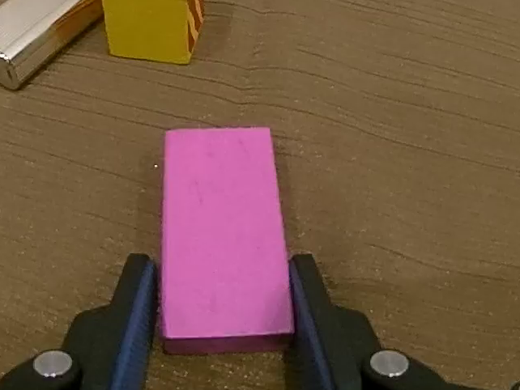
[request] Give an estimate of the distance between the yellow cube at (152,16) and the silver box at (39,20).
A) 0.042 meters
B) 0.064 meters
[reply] A)
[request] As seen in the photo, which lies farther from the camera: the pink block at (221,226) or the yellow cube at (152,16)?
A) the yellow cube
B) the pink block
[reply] A)
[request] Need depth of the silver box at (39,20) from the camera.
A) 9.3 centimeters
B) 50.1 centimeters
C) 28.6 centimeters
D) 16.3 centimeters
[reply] D)
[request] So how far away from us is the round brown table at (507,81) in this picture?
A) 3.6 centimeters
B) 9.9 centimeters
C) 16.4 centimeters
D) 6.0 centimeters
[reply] C)
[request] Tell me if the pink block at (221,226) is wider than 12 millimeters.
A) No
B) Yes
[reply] B)
